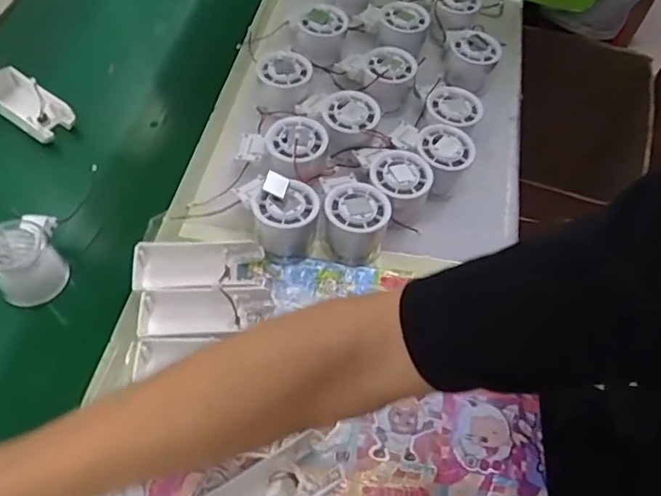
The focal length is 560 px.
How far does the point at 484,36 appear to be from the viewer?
62.3 centimetres

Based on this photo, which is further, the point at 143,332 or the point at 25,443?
the point at 143,332

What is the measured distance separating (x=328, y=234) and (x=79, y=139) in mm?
314

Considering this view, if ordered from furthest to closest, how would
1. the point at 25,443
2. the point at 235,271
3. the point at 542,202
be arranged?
the point at 542,202, the point at 235,271, the point at 25,443

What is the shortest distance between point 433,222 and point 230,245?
0.646 feet

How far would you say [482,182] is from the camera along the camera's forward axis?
1.938 ft

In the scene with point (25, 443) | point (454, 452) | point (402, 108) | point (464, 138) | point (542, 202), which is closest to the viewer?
point (25, 443)

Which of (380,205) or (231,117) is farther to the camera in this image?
(231,117)

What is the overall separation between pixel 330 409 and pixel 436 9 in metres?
0.527

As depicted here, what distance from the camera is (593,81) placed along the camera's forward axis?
994mm

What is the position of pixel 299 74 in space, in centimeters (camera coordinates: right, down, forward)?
(-3.2, -17.9, 58.2)

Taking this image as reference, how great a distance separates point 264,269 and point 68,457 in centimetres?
25.5

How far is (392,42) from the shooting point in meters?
0.643

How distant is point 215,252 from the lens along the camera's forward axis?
19.93 inches

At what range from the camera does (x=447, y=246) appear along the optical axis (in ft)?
1.771

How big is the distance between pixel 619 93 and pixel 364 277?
0.748 meters

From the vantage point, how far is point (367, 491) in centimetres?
42.2

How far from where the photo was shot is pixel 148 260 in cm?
50.1

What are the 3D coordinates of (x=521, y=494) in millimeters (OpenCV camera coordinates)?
(147, 190, 434)

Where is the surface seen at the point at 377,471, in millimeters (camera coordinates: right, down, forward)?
(36, 171, 429)

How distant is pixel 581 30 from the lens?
1057 millimetres

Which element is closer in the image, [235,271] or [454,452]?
[454,452]

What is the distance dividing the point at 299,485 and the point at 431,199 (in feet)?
0.984
